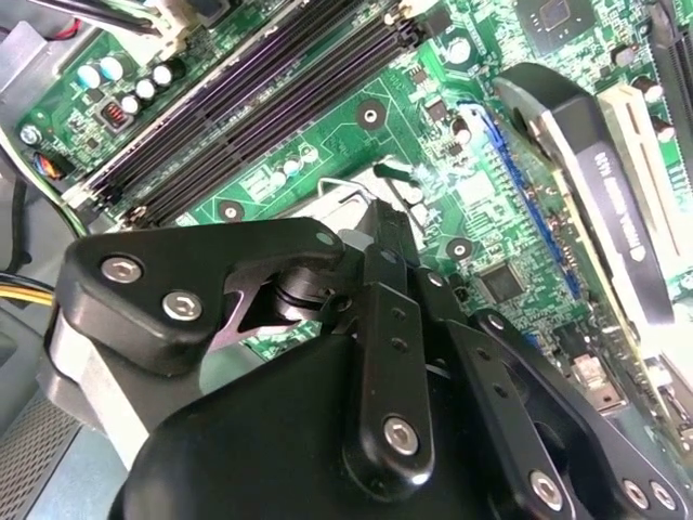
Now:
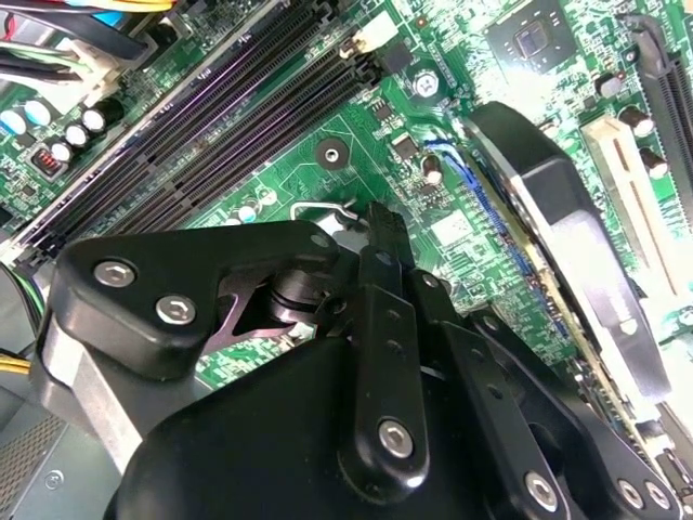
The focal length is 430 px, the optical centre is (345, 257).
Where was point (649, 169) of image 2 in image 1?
[657, 133]
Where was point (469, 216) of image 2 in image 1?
[491, 176]
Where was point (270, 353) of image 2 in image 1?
hidden
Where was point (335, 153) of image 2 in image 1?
[373, 114]
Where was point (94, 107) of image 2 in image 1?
[165, 63]
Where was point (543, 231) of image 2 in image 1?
[568, 160]
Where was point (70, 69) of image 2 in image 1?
[152, 25]
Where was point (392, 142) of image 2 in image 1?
[425, 105]
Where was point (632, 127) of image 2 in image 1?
[644, 92]
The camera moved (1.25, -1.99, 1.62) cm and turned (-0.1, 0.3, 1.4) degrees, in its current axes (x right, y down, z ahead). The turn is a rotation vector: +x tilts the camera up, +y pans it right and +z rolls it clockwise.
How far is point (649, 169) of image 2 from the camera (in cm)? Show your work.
Match in image 1: (657, 133)
Lens distortion: small
Without the rotation = (657, 133) rotated by (0.1, -0.3, -1.4) degrees = (651, 125)
Shift in y = 125 - 169 = -44 px
Pixels from centre = 125 - 257 = -132 px
Depth = (focal length · move down - pixels from centre · move ahead) / shift = (430 · (-1.99) - (-132) · 1.62) / (-44) = (-855.7 - (-213.84)) / (-44) = -641.86 / (-44) = 14.6 cm
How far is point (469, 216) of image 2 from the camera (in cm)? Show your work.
Match in image 1: (491, 176)
Lens distortion: small
Without the rotation = (491, 176) rotated by (0.1, -0.3, -1.4) degrees = (487, 172)
Shift in y = 172 - 216 = -44 px
Pixels from centre = 172 - 257 = -85 px
Depth = (focal length · move down - pixels from centre · move ahead) / shift = (430 · (-1.99) - (-85) · 1.62) / (-44) = (-855.7 - (-137.7)) / (-44) = -718 / (-44) = 16.3 cm
